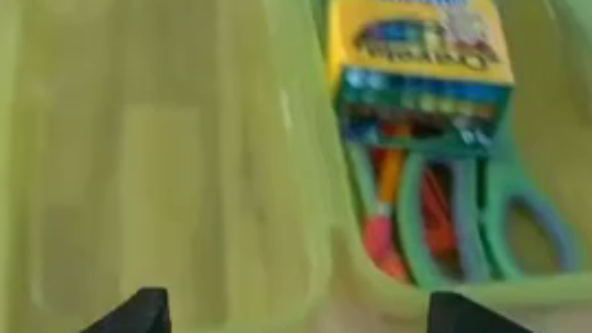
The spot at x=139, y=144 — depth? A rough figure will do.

About 31 cm.

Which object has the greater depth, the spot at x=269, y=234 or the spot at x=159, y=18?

The spot at x=159, y=18.

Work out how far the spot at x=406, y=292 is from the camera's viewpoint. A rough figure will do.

About 27 cm.

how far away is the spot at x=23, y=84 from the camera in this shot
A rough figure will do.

About 33 cm.

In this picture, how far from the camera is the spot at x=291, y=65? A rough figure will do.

About 34 cm.

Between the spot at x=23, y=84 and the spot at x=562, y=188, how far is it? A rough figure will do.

About 25 cm.

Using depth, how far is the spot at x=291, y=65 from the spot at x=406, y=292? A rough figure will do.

About 13 cm.

